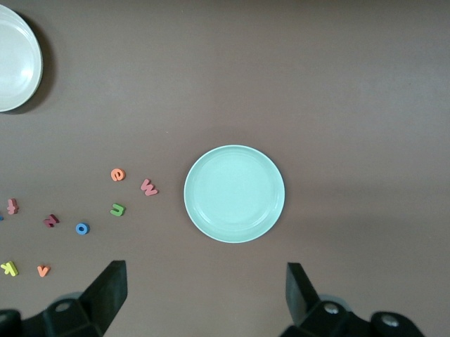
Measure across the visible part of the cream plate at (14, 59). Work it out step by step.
Real size: about 15.9 cm
Edges: (21, 18), (21, 104)
Size in pixels = 104 - 18 = 86 px
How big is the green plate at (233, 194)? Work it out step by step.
Real size: about 20.0 cm
Edges: (183, 194), (285, 194)
Size in pixels = 285 - 183 = 102 px
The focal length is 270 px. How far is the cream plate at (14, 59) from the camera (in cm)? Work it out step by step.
Distance from the camera = focal length * real size / size in pixels = 270 * 15.9 / 86 = 49.9 cm
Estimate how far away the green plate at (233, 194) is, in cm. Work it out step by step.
Distance from the camera = focal length * real size / size in pixels = 270 * 20.0 / 102 = 52.9 cm
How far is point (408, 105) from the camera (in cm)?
52.2
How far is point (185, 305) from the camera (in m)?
0.603
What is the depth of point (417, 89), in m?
0.518
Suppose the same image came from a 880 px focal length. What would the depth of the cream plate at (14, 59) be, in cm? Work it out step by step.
Distance from the camera = focal length * real size / size in pixels = 880 * 15.9 / 86 = 162.7 cm
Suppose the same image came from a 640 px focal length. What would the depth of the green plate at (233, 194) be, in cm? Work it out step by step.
Distance from the camera = focal length * real size / size in pixels = 640 * 20.0 / 102 = 125.5 cm
